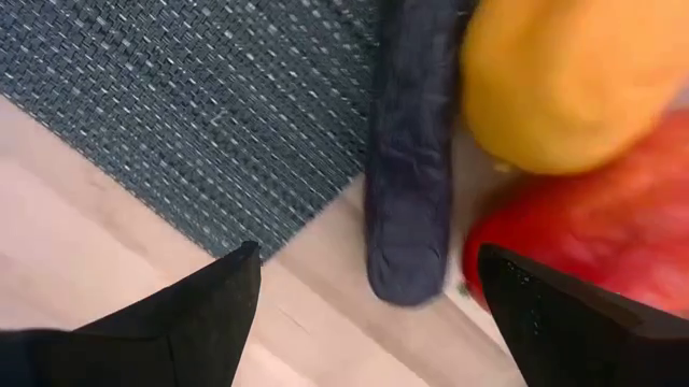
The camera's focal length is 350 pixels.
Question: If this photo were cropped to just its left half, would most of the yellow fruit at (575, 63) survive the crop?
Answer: No

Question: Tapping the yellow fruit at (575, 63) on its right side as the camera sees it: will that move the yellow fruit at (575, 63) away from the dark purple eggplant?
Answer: No

